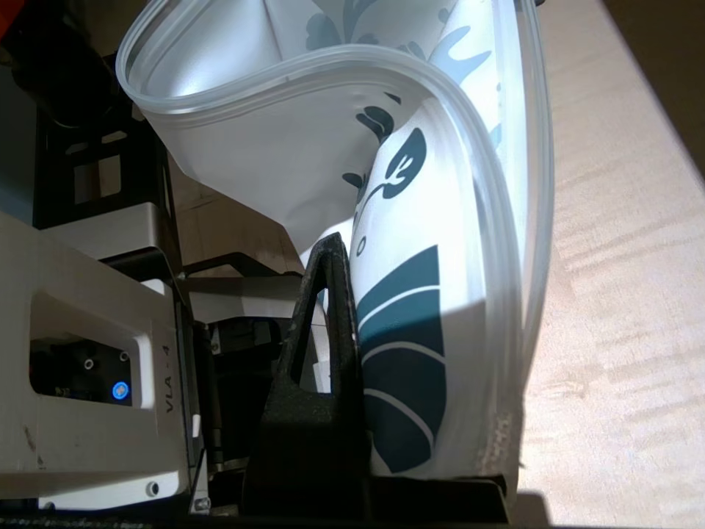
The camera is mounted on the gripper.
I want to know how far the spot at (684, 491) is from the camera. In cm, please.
21.5
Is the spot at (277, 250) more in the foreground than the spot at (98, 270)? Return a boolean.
false
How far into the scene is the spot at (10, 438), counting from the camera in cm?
21.8
